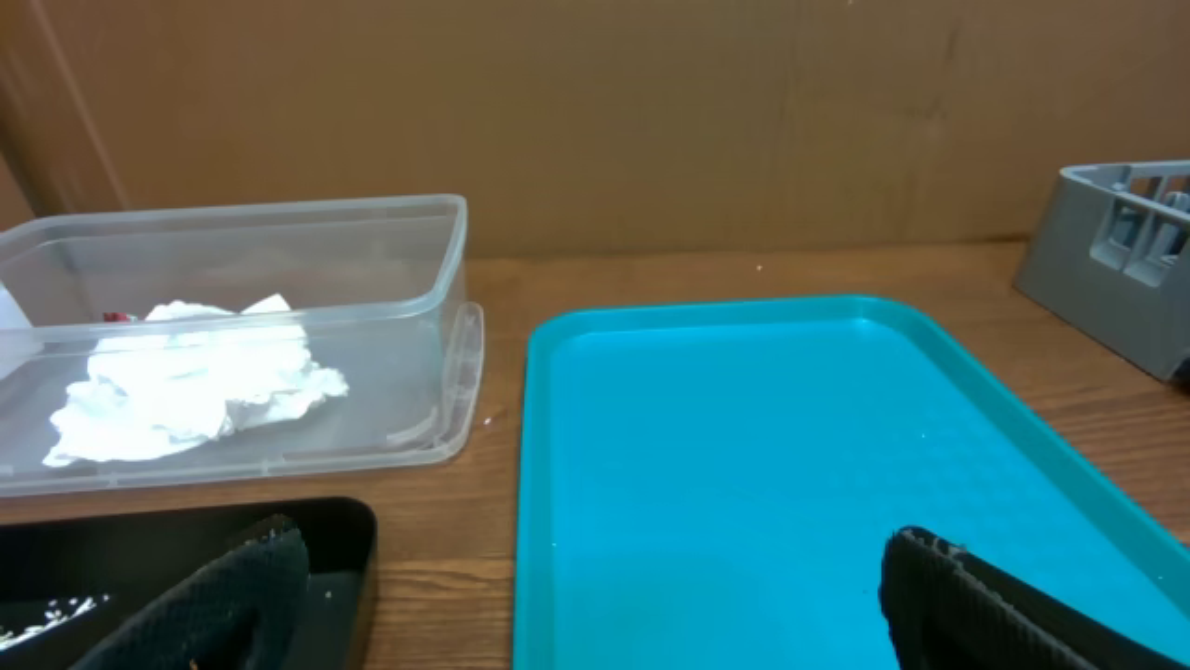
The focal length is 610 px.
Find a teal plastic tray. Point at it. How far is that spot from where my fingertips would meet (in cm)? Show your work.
Where the fingertips would meet: pixel (591, 550), depth ≈ 9.5 cm
Teal plastic tray: pixel (757, 430), depth ≈ 36.9 cm
Forward = object depth - fingertip depth = 36.9 - 9.5 = 27.4 cm
Right of the fingertips ≈ 9.9 cm
Down from the fingertips ≈ 2.4 cm
Distance = sqrt(forward^2 + right^2 + down^2) = sqrt(27.4^2 + 9.9^2 + 2.4^2) = 29.2 cm
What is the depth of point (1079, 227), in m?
0.46
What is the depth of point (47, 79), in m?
0.52
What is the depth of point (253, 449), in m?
0.35
